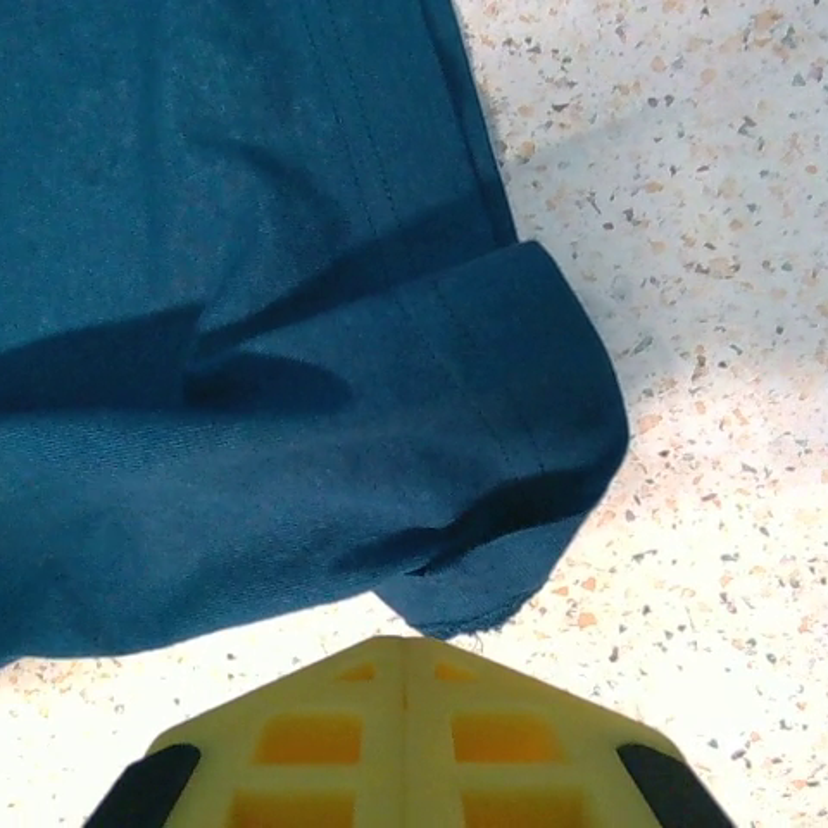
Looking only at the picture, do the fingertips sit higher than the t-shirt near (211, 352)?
No.
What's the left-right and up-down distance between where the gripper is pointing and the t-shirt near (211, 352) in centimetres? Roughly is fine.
4 cm left and 2 cm up.
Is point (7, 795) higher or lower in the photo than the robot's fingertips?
Lower.
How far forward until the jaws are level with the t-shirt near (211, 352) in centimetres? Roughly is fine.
8 cm.
